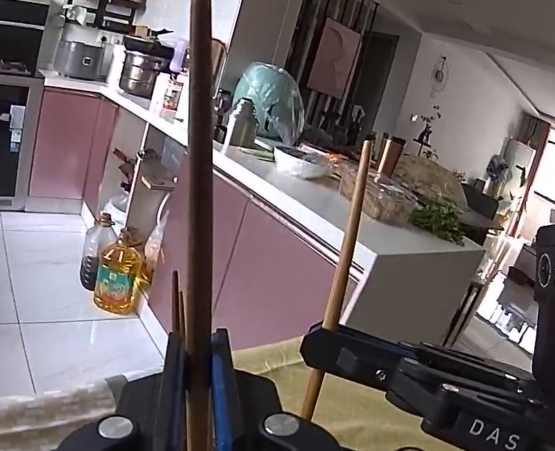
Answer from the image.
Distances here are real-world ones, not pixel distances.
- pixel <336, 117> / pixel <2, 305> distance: 3.4 m
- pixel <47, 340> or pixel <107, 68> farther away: Pixel <107, 68>
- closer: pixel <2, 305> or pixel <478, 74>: Pixel <2, 305>
